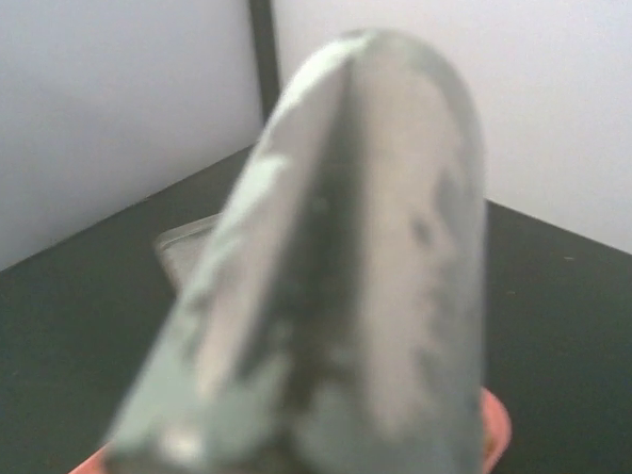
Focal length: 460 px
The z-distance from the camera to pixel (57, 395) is 15.8 inches.
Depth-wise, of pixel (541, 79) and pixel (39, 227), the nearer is pixel (541, 79).
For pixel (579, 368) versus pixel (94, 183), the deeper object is pixel (94, 183).
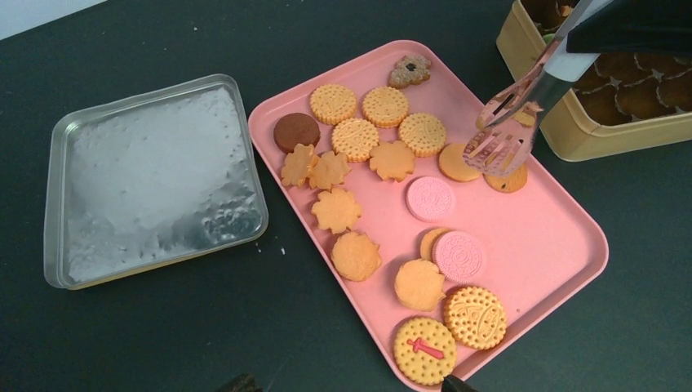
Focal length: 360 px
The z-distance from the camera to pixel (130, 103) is 14.3 inches.
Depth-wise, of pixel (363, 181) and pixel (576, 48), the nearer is pixel (576, 48).
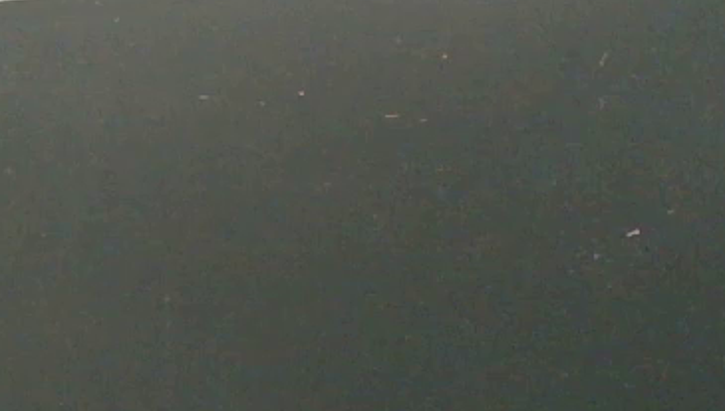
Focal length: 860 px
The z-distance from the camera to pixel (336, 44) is 17.1 inches.
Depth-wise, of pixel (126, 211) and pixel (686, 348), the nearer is pixel (686, 348).
